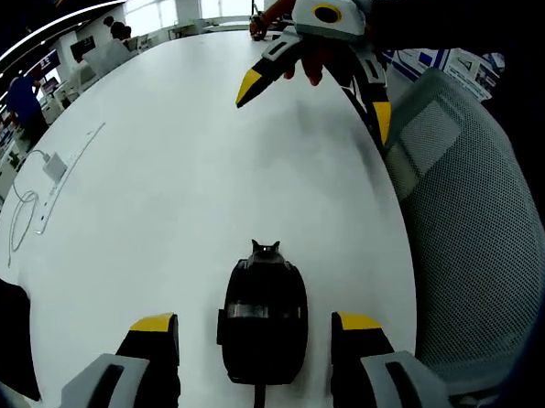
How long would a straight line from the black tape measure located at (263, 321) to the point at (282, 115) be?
About 12.3 in.

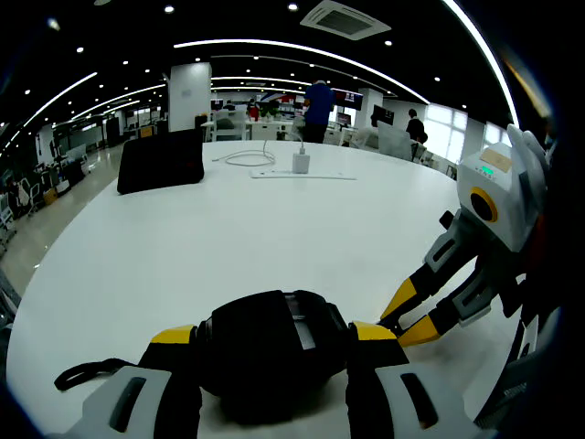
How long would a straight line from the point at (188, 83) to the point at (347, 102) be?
About 154.9 in.

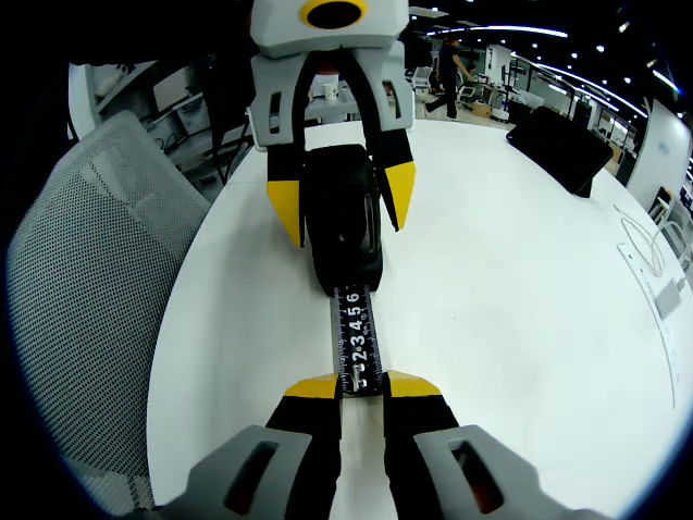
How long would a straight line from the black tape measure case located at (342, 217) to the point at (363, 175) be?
About 1.0 in.

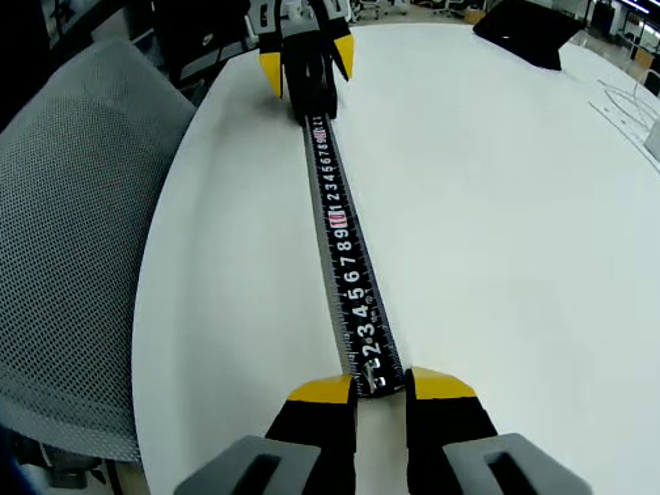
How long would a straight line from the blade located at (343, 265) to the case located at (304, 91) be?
About 6.8 in.

